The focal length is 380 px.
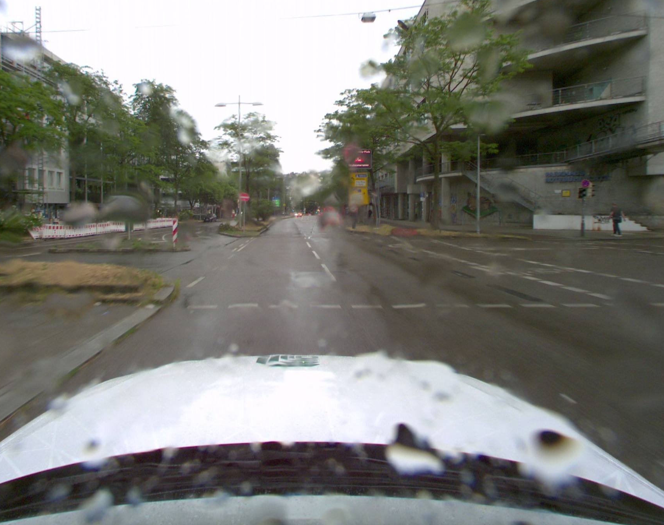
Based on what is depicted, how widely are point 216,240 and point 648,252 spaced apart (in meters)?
19.9

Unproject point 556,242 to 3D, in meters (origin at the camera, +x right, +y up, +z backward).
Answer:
(10.41, 1.08, -19.55)

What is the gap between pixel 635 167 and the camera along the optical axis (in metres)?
27.9

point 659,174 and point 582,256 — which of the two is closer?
point 582,256

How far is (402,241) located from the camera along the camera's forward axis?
20.9 m

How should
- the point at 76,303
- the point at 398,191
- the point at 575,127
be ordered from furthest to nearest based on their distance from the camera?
the point at 398,191 > the point at 575,127 > the point at 76,303

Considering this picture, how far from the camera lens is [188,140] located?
184 ft

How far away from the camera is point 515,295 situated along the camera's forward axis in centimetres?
761

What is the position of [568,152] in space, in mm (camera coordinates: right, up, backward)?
(19940, 9592, -34630)

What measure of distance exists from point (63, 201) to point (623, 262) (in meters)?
44.8

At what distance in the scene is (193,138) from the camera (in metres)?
55.2

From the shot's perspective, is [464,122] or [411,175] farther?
[411,175]

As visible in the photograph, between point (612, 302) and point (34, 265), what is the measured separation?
38.6ft

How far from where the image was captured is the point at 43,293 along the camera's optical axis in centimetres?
623

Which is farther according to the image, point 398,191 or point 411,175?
point 398,191

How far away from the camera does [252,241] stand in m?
21.5

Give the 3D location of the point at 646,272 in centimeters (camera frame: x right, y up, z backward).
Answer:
(742, -14, -1033)

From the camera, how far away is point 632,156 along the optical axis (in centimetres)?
2646

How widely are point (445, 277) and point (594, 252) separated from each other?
9028 mm

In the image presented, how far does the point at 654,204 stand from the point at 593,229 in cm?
463

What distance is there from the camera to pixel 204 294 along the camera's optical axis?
713 cm

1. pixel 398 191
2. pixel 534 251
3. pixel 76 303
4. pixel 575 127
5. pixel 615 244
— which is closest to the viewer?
pixel 76 303

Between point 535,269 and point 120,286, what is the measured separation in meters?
9.99
